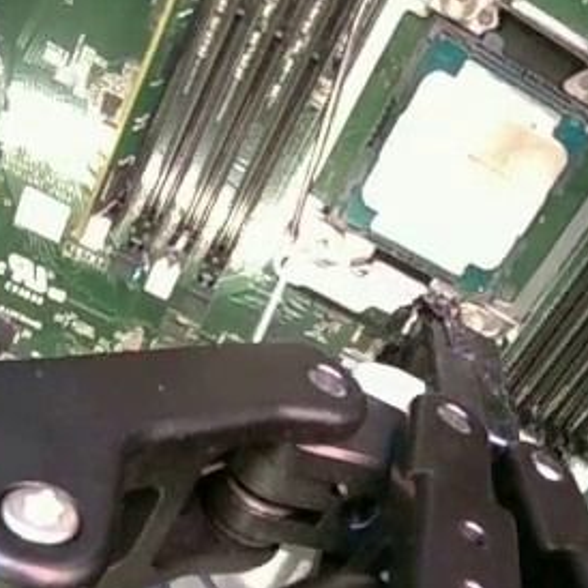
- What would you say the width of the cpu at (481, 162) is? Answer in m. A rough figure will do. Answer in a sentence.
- To grasp the cpu at (481, 162), the gripper must open about 0.04 m.
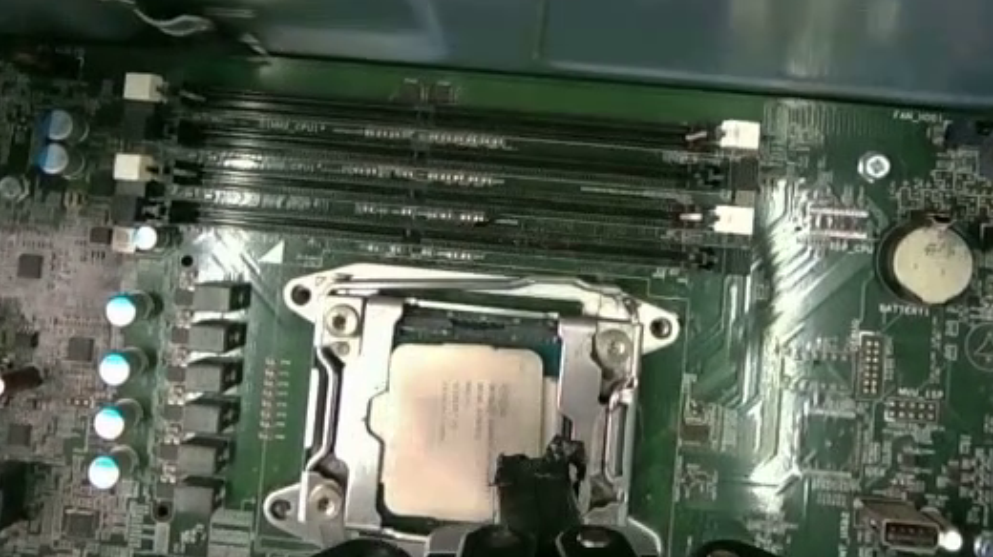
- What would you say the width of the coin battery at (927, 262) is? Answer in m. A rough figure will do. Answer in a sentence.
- To grasp the coin battery at (927, 262), the gripper must open about 0.02 m.
